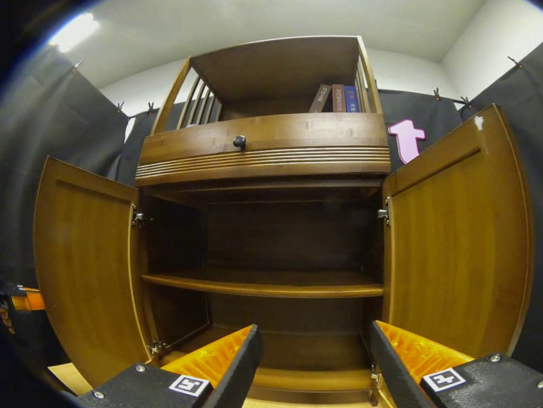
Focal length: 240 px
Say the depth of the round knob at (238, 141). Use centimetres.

approximately 44.4 cm

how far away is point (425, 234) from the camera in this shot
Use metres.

approximately 0.247 m

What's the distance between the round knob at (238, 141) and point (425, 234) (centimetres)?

approximately 37.6 cm

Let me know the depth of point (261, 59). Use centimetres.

approximately 69.3 cm

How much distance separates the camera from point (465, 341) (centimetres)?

approximately 12.4 cm

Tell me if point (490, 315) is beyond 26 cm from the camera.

no

